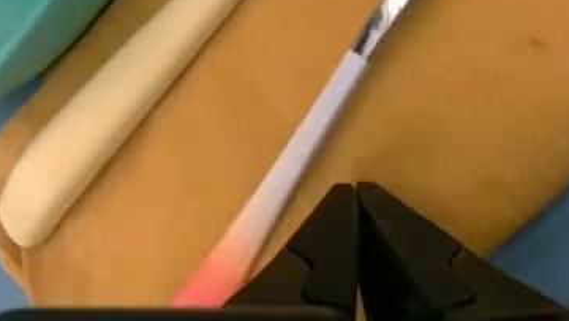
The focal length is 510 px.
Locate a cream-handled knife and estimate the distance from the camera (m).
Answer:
[135,89], 0.129 m

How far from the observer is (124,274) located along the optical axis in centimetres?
14.3

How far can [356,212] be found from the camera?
90mm

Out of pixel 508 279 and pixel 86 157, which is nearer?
pixel 508 279

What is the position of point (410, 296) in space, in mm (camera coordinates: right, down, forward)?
(17, 18, 68)

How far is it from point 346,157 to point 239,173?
0.092ft

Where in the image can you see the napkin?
[553, 128]

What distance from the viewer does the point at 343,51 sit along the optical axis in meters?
0.110

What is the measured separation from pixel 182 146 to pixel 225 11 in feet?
0.117

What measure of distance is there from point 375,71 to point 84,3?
0.246 feet

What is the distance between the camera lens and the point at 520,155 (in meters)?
0.093

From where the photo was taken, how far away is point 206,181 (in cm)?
12.9

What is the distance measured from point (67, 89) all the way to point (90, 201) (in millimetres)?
33

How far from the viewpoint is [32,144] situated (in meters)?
0.146

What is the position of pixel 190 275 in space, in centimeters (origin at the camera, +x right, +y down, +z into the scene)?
(-2.3, 2.9, 13.1)

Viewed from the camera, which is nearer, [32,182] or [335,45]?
[335,45]

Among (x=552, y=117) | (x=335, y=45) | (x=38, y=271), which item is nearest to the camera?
(x=552, y=117)

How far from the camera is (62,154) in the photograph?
14.0cm

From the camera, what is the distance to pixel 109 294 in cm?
14.6
